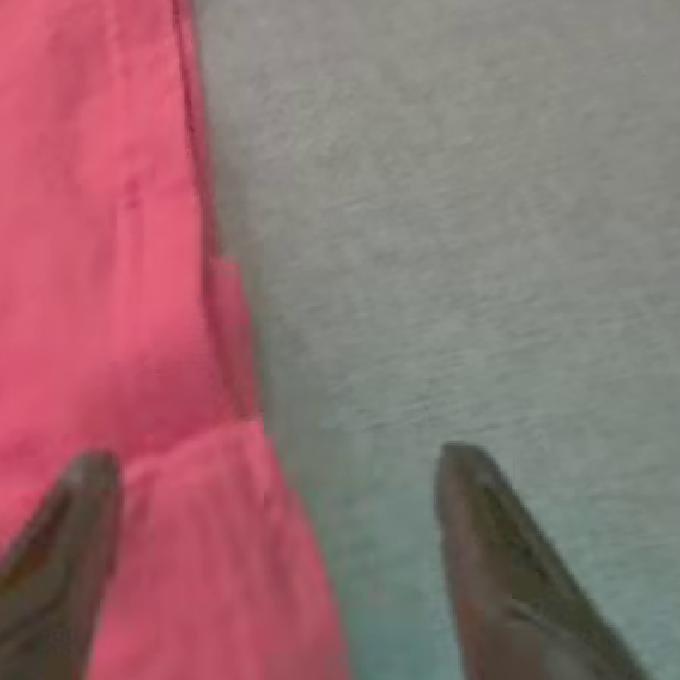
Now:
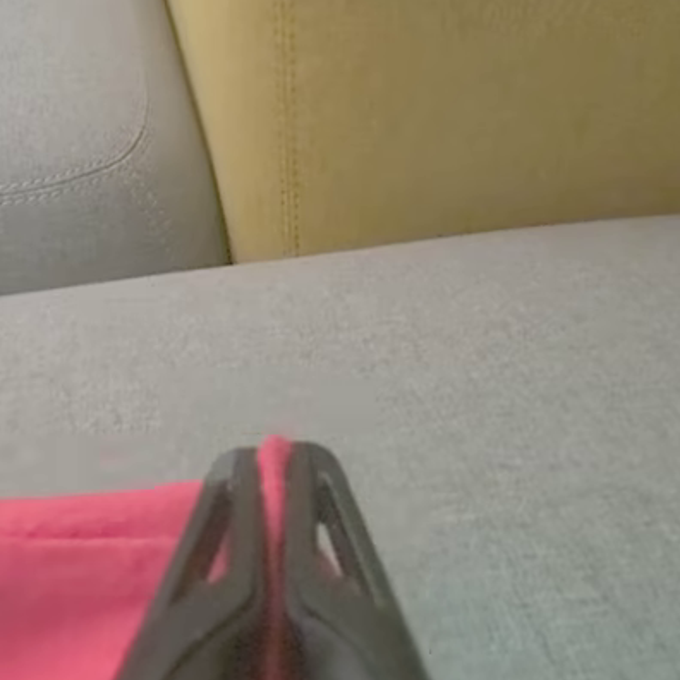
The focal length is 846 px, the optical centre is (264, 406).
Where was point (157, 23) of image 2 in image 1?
out of view
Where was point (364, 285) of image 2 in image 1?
out of view
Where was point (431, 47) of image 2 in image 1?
out of view
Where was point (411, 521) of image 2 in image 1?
out of view
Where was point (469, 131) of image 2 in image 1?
out of view
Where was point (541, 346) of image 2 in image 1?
out of view
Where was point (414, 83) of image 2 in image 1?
out of view
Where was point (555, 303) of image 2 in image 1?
out of view
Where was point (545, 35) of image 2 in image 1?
out of view
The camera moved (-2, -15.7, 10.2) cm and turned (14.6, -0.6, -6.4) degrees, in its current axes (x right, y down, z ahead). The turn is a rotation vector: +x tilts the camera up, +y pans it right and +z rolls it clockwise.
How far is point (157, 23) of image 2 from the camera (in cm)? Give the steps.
In image 1: out of view, so can't triangulate
Estimated depth ≈ 60.8 cm
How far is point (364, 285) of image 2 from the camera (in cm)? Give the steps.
In image 1: out of view, so can't triangulate
Estimated depth ≈ 30.9 cm
